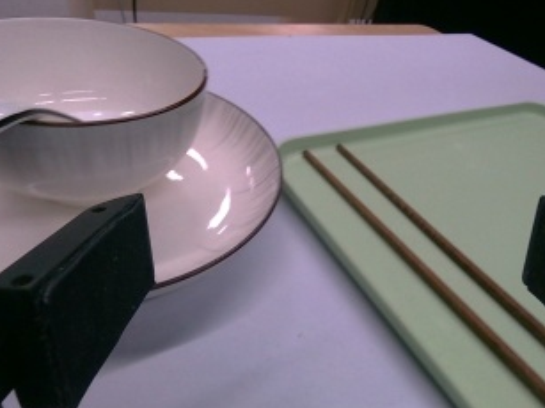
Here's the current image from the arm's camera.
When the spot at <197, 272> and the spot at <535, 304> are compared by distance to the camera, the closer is the spot at <197, 272>.
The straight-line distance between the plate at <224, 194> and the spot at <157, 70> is 8.2 cm.
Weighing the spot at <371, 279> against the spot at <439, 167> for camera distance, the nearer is the spot at <371, 279>.
